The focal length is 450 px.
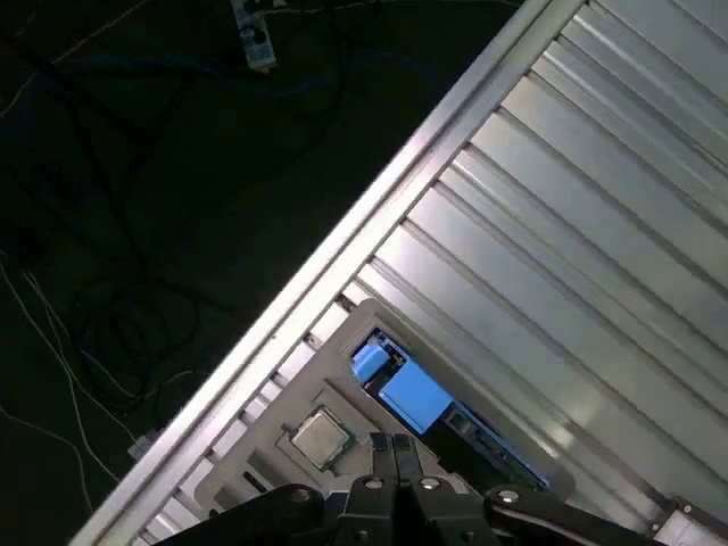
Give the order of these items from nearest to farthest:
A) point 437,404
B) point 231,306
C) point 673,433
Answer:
point 437,404
point 673,433
point 231,306

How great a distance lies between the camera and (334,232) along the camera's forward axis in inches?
14.16

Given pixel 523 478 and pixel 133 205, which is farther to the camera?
pixel 133 205

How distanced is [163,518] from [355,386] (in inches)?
7.27

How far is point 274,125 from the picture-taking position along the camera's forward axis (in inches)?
47.62

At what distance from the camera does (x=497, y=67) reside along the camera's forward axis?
0.365m

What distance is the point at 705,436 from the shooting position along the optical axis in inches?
13.78

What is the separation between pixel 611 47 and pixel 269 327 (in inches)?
14.20

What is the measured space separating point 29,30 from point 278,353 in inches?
54.69

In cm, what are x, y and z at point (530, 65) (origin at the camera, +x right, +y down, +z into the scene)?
(13.6, -17.4, 36.4)

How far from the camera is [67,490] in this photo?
1.194 metres

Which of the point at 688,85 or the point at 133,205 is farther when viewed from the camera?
the point at 133,205

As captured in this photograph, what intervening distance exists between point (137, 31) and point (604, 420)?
1.403 meters

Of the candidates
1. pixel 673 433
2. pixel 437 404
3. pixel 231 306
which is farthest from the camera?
pixel 231 306

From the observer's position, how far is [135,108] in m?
1.200

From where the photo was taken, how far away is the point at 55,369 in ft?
3.950

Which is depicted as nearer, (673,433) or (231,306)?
(673,433)

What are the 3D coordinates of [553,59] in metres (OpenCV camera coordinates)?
(0.155, -0.180, 0.365)

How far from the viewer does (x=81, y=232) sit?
1202 mm

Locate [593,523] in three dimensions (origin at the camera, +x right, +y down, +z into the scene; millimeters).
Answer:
(50, 53, 97)

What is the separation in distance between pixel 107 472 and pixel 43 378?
0.309 m

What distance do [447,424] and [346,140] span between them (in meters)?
1.104

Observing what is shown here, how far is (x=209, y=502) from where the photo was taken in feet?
1.054
